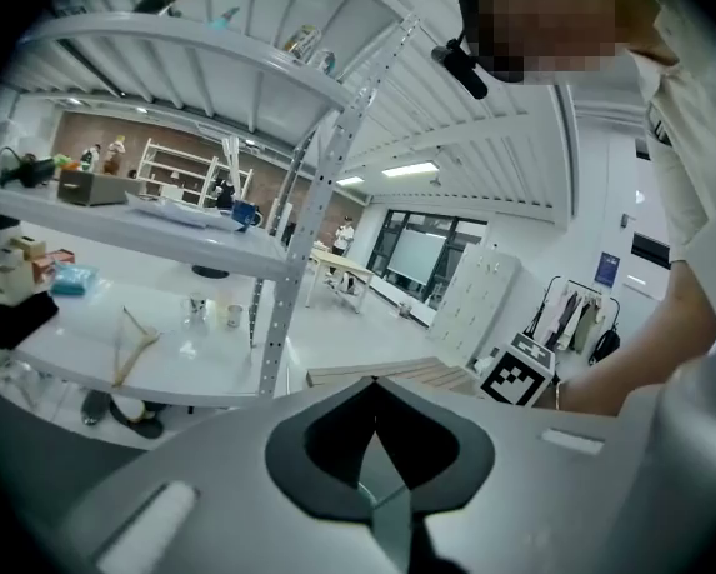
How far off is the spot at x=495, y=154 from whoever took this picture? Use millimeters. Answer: 1750 mm
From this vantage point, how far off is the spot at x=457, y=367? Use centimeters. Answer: 223 cm
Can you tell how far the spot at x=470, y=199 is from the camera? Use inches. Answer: 127 in
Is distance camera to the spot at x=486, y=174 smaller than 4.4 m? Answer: yes
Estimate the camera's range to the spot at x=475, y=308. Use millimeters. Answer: 2602 mm
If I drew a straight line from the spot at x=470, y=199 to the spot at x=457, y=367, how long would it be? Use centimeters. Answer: 319 cm
